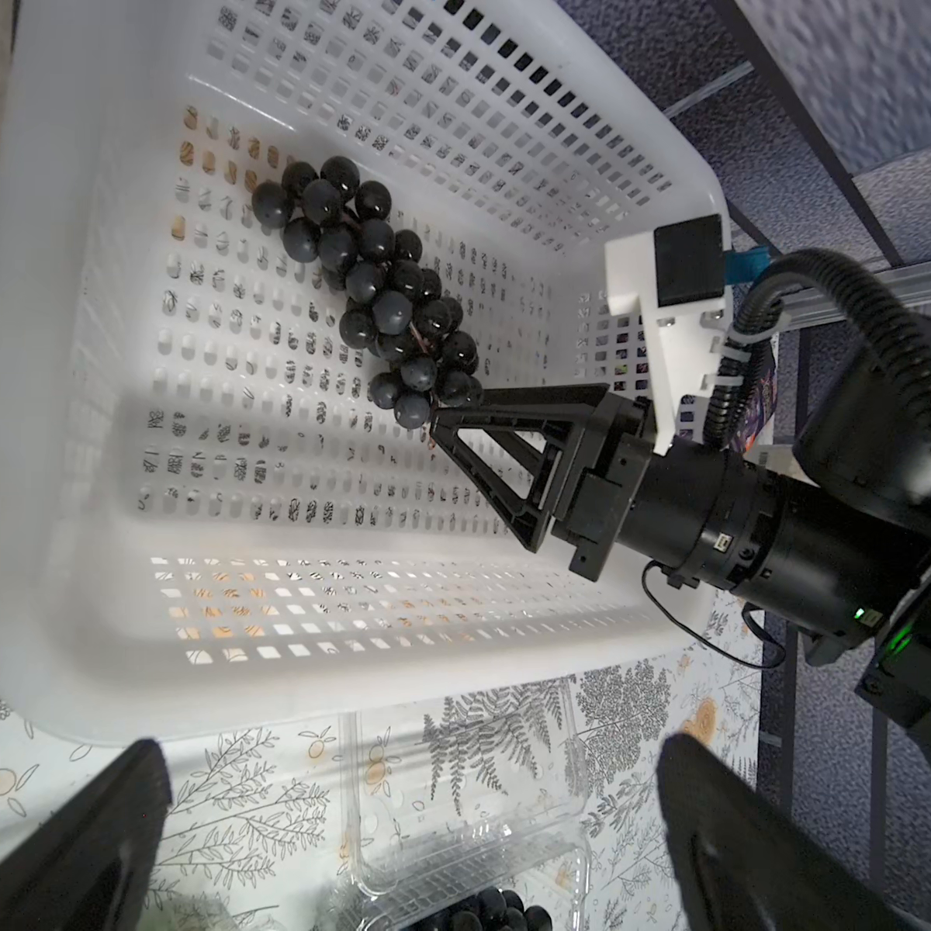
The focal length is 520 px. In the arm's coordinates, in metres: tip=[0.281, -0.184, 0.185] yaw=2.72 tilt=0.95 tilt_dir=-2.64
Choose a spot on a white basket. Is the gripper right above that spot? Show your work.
White basket: at (302, 573)
Spot straight below the gripper: (228, 695)
Error right in the picture: about 0.055 m
Error up in the picture: about 0.037 m
Picture right, in the arm's axes = (cos(yaw), sin(yaw)) = (cos(2.72), sin(2.72)) = (-0.912, 0.409)
Picture up, in the arm's axes = (-sin(yaw), cos(yaw)) = (-0.409, -0.912)
Move = error right * picture right + error up * picture up = 0.055 * (-0.912, 0.409) + 0.037 * (-0.409, -0.912) = (-0.065, -0.011) m
Target = tip + move = (0.281, -0.184) + (-0.065, -0.011) = (0.216, -0.195) m
Distance to move = sqrt((-0.065)^2 + (-0.011)^2) = 0.066 m
Lined up (within 0.02 m)? 0.066 >= 0.02, so no
